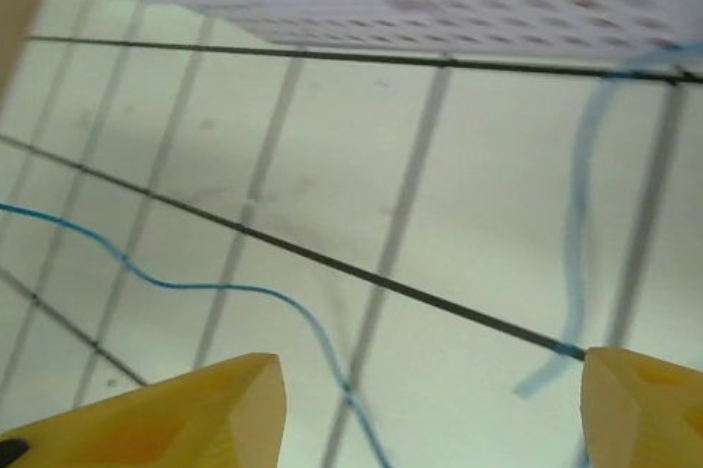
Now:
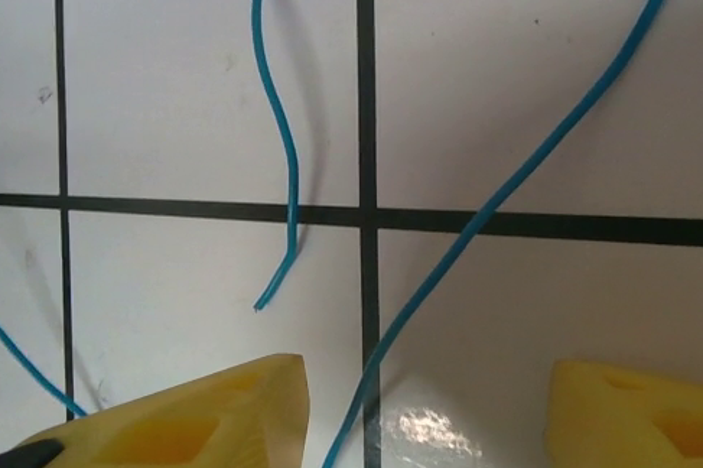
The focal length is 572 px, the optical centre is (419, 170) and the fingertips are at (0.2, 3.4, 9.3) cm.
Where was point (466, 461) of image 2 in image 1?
out of view
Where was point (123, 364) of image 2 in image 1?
[398, 399]
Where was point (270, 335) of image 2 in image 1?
[530, 419]
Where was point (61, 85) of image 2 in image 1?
[401, 210]
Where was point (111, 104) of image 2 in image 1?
[438, 239]
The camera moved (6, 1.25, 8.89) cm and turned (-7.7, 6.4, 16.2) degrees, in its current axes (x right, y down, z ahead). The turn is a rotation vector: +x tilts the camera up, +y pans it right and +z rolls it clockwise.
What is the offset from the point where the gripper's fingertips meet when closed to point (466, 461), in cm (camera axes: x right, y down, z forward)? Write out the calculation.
Match in image 1: out of view, so can't triangulate
Estimated depth: about 9.8 cm
Right of the camera = (x - centre x) * depth / focal length = (466 - 419) * 9.8 / 572 = 0.8 cm
Down from the camera = (y - centre y) * depth / focal length = (461 - 170) * 9.8 / 572 = 5.0 cm
Offset = (right, down, depth) - fingertips = (0.8, 5.0, 9.8) - (0.2, 3.4, 9.3) = (0.6, 1.6, 0.5) cm
Between the fingers? maybe
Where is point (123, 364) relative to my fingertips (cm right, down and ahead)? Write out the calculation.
Match in image 1: (398, 399)
Lens distortion: small
With the camera's turn undone = (398, 399) rotated by (7.7, -6.4, -16.2) degrees = (389, 321)
Parallax in x = 389 - 123 = 266 px
Pixels from centre = 389 - 419 = -30 px
Depth = (focal length * move right - pixels from centre * move ahead) / parallax = (572 * 6 - (-30) * 8.89) / 266 = (3432 - (-266.7)) / 266 = 3698.7 / 266 = 13.9 cm
Right of the camera = (x - centre x) * depth / focal length = (123 - 419) * 13.9 / 572 = -7.2 cm
Down from the camera = (y - centre y) * depth / focal length = (364 - 170) * 13.9 / 572 = 4.7 cm
Offset = (right, down, depth) - fingertips = (-7.2, 4.7, 13.9) - (0.2, 3.4, 9.3) = (-7.4, 1.3, 4.6) cm
Between the fingers? no
